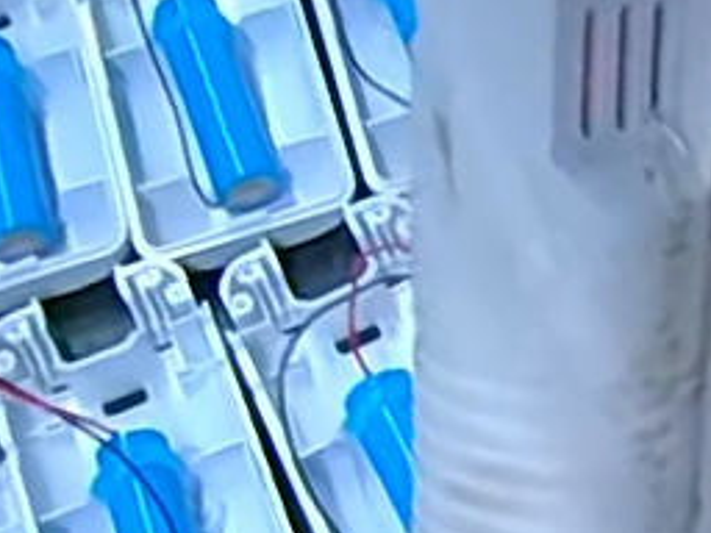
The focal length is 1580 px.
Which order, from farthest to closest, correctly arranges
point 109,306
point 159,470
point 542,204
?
1. point 109,306
2. point 159,470
3. point 542,204

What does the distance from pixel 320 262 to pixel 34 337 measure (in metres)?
0.057

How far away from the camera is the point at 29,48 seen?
0.350m

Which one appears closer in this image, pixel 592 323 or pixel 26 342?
pixel 592 323

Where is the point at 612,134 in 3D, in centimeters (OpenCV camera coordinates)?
(3.1, -1.6, 19.1)

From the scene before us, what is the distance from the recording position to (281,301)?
0.982 feet

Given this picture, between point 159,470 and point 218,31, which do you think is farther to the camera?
point 218,31

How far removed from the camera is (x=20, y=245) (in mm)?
312

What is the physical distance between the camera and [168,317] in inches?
11.84

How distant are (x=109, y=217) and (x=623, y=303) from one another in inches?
5.60

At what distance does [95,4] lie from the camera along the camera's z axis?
338 mm

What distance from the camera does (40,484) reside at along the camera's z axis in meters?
0.286

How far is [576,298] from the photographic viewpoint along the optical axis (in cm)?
19.1

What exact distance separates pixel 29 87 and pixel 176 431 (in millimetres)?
81

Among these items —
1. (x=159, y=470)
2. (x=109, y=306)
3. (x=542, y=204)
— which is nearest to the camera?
(x=542, y=204)

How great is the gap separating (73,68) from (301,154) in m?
0.052

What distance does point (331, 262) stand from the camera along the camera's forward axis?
0.314 meters

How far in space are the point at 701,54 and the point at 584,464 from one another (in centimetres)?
5.4

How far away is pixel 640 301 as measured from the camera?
7.61 inches

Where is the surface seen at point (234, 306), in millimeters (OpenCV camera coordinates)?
(-23, 8, 298)

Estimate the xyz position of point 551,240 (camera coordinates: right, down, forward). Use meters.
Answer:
(0.024, -0.003, 0.189)

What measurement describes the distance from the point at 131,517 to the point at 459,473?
0.313ft

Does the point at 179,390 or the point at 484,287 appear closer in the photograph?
the point at 484,287
